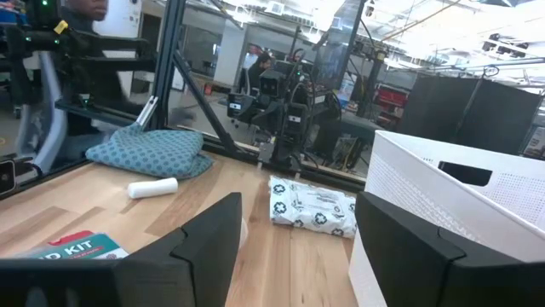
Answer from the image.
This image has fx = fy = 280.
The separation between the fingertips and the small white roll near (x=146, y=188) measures 0.417 m.
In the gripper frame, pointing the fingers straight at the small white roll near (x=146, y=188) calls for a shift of 0.223 m left and 0.158 m down.
